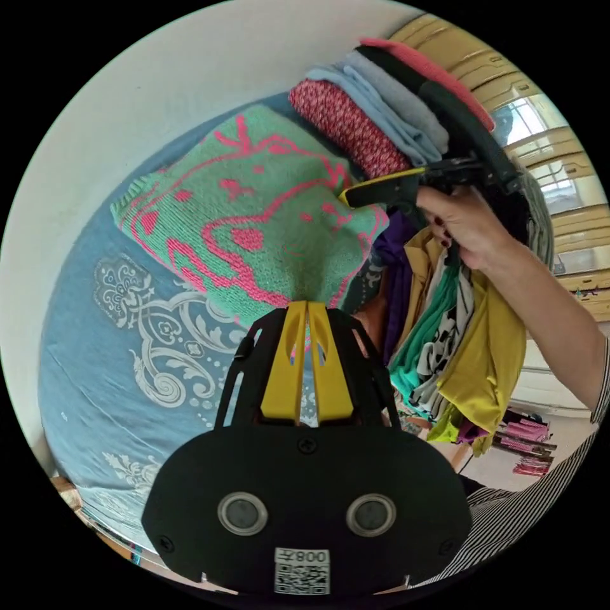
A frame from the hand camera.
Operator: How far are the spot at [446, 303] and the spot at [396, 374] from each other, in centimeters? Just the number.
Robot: 16
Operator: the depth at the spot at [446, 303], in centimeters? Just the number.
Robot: 27
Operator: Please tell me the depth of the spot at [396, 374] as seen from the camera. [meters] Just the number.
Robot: 0.28
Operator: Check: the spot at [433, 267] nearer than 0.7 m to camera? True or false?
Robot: true
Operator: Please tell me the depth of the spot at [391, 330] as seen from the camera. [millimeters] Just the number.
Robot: 327
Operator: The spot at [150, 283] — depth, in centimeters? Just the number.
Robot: 24
